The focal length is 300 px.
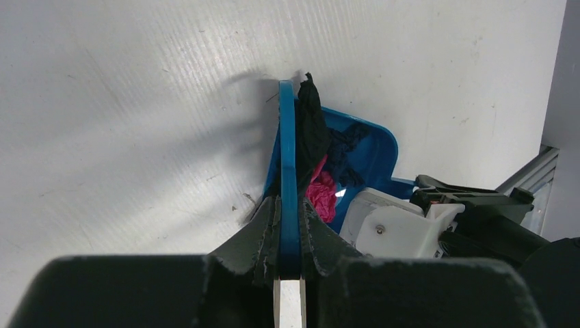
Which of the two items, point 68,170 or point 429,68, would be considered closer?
point 68,170

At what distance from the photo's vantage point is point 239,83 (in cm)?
21.8

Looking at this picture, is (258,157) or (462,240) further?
(258,157)

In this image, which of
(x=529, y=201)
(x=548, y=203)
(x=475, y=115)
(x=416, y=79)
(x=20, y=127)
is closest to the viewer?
(x=20, y=127)

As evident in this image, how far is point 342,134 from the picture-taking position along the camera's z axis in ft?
0.897

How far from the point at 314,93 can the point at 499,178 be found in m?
0.418

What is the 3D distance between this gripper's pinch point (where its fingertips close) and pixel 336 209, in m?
0.156

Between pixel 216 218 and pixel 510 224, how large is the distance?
0.217 metres

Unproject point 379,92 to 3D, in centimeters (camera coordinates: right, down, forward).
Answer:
(7.9, -7.2, 29.0)

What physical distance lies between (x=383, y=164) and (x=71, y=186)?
247mm

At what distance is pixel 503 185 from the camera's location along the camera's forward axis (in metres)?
0.522

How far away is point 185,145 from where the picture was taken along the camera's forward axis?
21.4 centimetres

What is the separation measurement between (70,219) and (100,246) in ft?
0.093

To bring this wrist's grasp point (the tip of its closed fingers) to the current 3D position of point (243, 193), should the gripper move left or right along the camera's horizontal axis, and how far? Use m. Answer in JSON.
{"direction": "left", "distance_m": 0.046}

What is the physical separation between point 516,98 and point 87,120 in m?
0.508

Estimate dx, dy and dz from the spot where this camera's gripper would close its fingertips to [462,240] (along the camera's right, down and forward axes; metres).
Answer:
(0.104, 0.028, 0.037)

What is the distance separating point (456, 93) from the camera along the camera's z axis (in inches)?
13.84

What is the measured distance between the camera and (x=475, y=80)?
1.178 feet

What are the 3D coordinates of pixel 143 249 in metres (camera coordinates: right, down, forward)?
(-0.121, 0.064, 0.226)

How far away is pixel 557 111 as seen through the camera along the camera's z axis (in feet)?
1.730

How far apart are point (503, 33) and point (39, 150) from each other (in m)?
0.462

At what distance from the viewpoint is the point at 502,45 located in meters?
0.361

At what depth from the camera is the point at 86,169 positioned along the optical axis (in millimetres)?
187

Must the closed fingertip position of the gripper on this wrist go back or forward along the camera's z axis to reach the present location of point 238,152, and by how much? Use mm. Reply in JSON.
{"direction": "forward", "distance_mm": 89}

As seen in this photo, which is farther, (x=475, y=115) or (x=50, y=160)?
(x=475, y=115)

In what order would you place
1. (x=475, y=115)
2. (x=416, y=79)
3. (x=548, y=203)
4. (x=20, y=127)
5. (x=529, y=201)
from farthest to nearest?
(x=548, y=203), (x=475, y=115), (x=416, y=79), (x=529, y=201), (x=20, y=127)

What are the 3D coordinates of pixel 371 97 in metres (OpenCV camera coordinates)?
(0.069, -0.067, 0.287)
